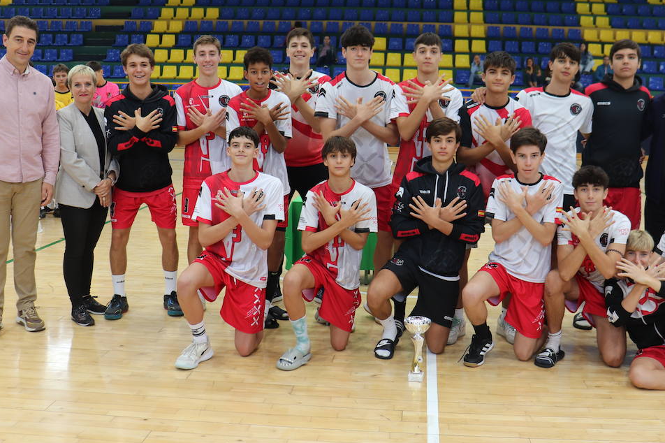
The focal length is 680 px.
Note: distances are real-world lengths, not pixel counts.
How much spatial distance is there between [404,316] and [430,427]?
5.12ft

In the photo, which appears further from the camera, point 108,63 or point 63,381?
point 108,63

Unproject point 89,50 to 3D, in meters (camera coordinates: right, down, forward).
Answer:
(-6.47, -4.57, 18.77)

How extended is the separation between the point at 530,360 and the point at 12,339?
3.30 meters

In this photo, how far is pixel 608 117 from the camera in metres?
4.47

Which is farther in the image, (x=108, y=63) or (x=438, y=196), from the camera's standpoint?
(x=108, y=63)

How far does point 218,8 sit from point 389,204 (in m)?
16.6

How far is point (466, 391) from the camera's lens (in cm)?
373

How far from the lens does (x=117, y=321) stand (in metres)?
4.91

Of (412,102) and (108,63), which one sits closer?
(412,102)

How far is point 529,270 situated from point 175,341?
91.7 inches

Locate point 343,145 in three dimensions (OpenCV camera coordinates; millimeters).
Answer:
(69, -464, 4182)

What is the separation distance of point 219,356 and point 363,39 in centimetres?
225

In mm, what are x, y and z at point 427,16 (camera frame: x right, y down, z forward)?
(2715, -5859, 19382)

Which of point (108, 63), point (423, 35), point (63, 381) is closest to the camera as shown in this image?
point (63, 381)

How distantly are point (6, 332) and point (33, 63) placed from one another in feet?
50.3

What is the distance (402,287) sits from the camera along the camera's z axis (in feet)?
14.0

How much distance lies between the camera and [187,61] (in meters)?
17.6

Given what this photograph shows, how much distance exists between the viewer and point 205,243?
419 cm

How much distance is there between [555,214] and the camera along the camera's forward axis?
4.07 metres

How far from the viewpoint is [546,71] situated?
15.3m

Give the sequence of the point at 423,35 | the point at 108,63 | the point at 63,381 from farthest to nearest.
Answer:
the point at 108,63 > the point at 423,35 > the point at 63,381

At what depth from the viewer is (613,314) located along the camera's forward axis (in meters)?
3.96
